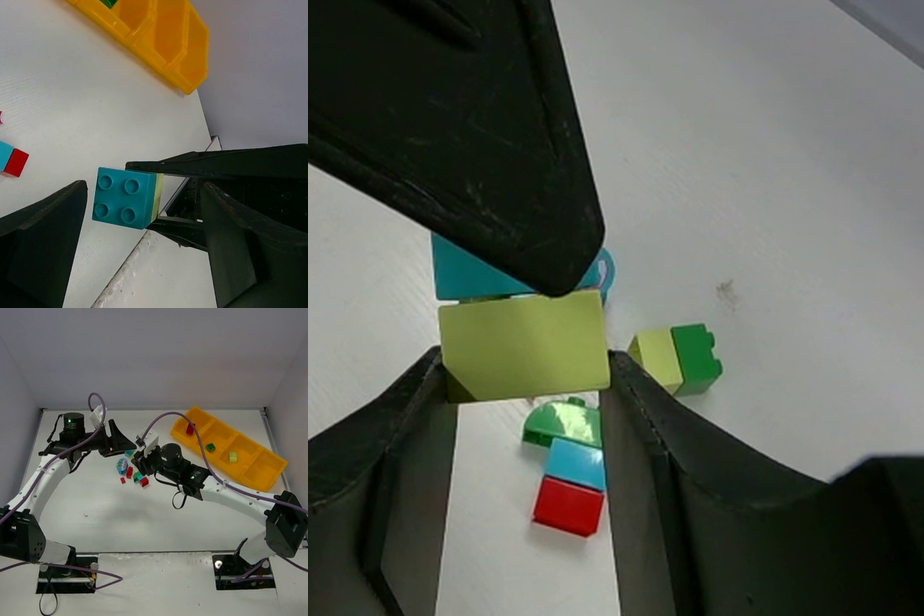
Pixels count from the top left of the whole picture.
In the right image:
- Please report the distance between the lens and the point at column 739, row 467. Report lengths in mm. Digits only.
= 83
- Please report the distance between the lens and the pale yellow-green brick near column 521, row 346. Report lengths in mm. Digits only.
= 123
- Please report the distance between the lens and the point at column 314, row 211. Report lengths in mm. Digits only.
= 389
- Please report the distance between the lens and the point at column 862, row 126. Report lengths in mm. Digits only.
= 482
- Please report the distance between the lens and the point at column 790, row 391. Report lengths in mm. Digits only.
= 395
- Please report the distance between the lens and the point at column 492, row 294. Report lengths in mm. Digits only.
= 122
